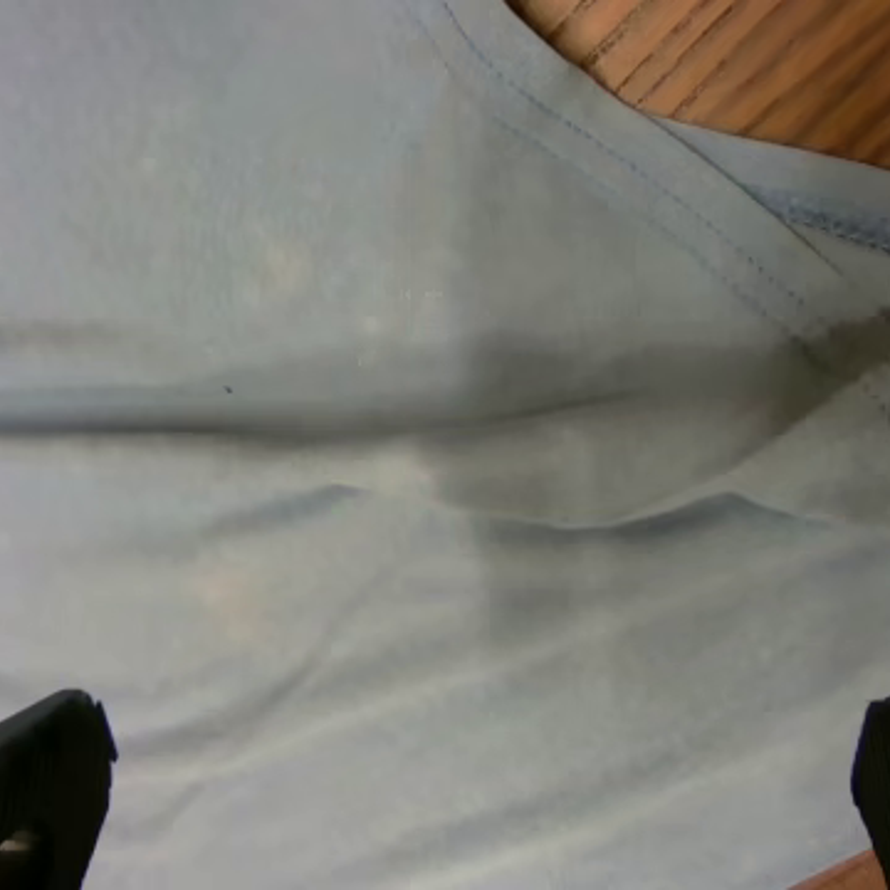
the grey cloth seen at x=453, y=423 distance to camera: 19.4 cm
